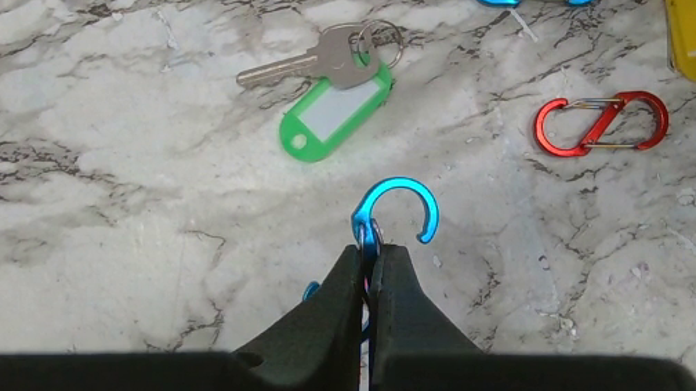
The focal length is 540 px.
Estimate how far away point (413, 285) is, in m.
0.110
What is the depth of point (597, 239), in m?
0.204
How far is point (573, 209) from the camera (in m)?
0.204
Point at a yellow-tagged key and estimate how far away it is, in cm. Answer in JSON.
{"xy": [693, 3], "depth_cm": 20.2}
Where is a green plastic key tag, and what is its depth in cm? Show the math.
Position in the image: (329, 113)
Endpoints: (315, 86), (356, 129)
Size in pixels = √((356 − 315)² + (129 − 86)²) = 59 px
True size ≈ 2.2 cm
Distance = focal length × true size ÷ size in pixels = 540 × 2.2 ÷ 59 = 20.1 cm
